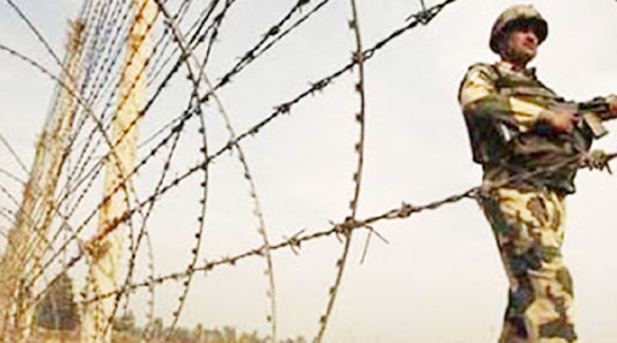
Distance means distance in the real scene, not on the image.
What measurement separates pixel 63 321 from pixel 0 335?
1.90 metres

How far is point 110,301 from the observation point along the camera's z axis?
3.24 m

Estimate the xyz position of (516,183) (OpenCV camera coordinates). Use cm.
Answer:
(26, 1, 100)

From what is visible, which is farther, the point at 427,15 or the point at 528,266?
the point at 528,266

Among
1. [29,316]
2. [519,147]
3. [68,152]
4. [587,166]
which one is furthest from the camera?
[29,316]

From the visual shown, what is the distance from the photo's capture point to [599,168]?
965mm

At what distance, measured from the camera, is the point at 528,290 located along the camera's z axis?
2.12 metres

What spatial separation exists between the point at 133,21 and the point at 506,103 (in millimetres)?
1951

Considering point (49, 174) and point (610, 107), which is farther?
point (49, 174)

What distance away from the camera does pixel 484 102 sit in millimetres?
2203

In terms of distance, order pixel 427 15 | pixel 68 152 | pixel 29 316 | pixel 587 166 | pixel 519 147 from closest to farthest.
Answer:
pixel 587 166, pixel 427 15, pixel 519 147, pixel 68 152, pixel 29 316

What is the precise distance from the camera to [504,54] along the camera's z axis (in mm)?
2477

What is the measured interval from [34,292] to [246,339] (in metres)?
16.8

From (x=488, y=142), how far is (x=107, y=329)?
1385 millimetres

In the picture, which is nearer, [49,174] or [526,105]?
[526,105]

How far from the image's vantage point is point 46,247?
12.2 ft

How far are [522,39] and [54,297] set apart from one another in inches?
97.6

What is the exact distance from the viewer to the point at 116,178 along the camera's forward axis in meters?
3.47

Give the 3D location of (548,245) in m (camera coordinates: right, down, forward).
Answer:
(0.64, 0.20, 2.16)

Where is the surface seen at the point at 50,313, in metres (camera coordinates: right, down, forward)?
(-1.29, 0.71, 4.08)

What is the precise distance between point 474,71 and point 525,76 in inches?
6.3

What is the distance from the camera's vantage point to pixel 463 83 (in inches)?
93.2

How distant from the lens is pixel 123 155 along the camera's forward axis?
352cm
